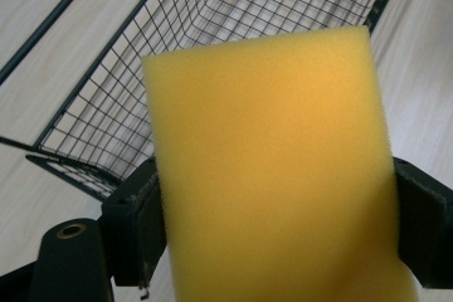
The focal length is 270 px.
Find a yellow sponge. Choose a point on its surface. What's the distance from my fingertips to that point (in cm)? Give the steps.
Where the fingertips would meet: at (272, 169), depth ≈ 11.4 cm
Yellow sponge: at (273, 159), depth ≈ 7.4 cm
Forward = object depth - fingertip depth = 7.4 - 11.4 = -4.0 cm
Right of the fingertips ≈ -0.3 cm
Down from the fingertips ≈ -0.5 cm
Distance = √(forward² + right² + down²) = √((-4.0)² + (-0.3)² + (-0.5)²) = 4.0 cm
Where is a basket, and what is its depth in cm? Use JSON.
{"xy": [185, 29], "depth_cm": 26.4}
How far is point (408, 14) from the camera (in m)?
0.281
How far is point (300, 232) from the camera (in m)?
0.076
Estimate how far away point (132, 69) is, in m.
0.255
